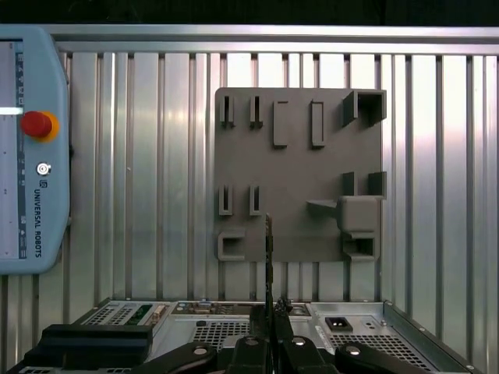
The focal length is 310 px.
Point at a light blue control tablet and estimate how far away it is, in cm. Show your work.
Position in the image: (31, 147)
Edges: (35, 26), (35, 273)
Apparent size = 273 − 26 = 247 px
True size ≈ 28.8 cm
Distance from the camera = focal length × true size / apparent size = 310 × 28.8 / 247 = 36.1 cm
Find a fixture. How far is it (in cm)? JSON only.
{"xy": [297, 179], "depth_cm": 38.3}
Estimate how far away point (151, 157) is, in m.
0.389
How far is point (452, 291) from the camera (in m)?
0.390
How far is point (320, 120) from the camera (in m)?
0.375
